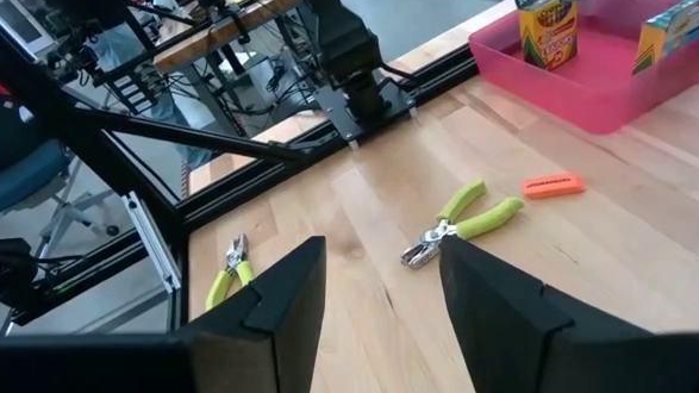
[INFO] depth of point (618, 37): 54 centimeters
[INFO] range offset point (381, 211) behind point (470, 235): 9 centimeters
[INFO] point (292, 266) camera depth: 8 centimeters
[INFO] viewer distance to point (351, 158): 58 centimeters
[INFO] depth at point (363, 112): 60 centimeters
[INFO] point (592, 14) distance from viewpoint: 56 centimeters
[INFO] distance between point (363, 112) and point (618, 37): 38 centimeters
